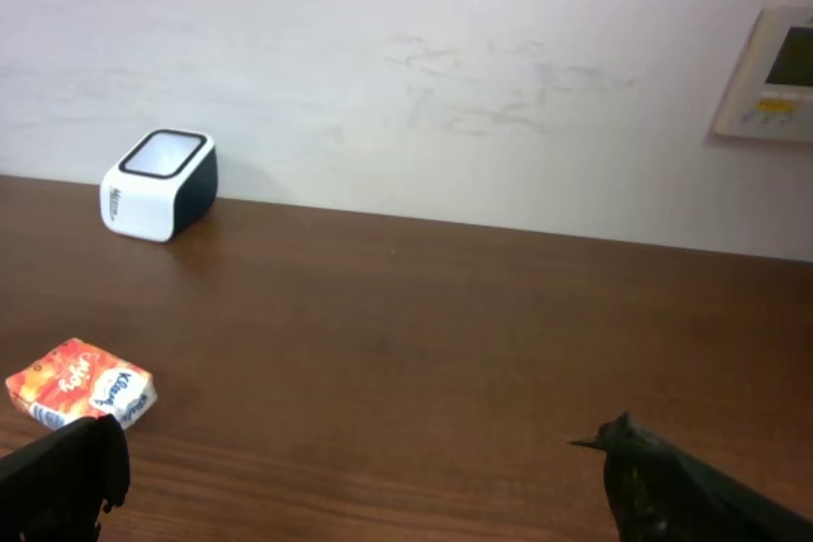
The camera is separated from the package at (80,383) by 29.8 centimeters.
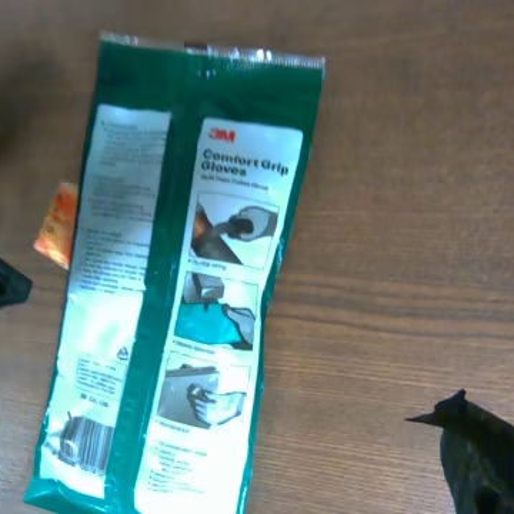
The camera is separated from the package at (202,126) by 28.2 centimeters.
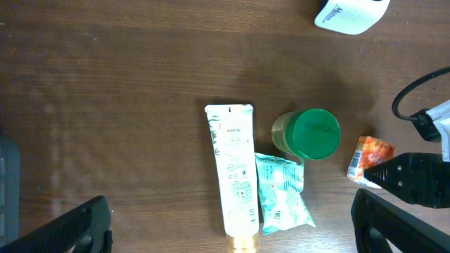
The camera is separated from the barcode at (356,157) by 37.9 centimeters.
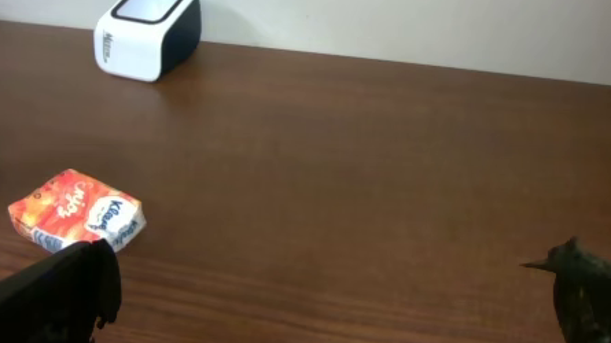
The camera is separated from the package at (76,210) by 29.8 centimeters.
